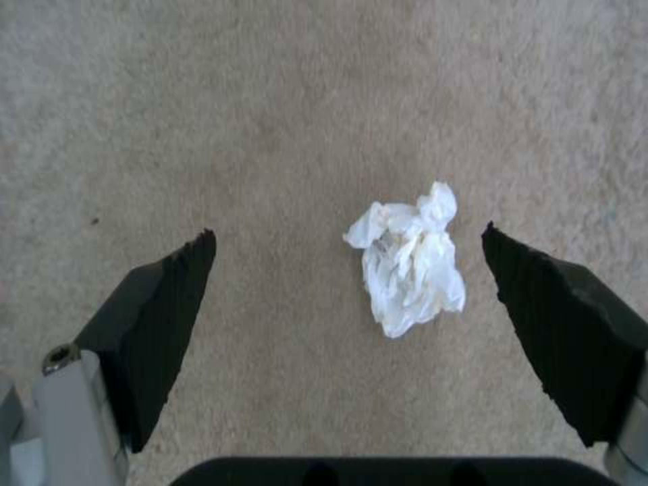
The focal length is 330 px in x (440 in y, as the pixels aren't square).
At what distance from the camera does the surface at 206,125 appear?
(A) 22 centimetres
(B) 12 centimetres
A

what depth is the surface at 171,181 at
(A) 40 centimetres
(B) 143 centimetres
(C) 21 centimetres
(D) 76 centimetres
C

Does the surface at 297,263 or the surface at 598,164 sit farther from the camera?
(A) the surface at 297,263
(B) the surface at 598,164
B

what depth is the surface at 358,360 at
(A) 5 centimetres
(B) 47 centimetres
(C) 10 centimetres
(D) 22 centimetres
D

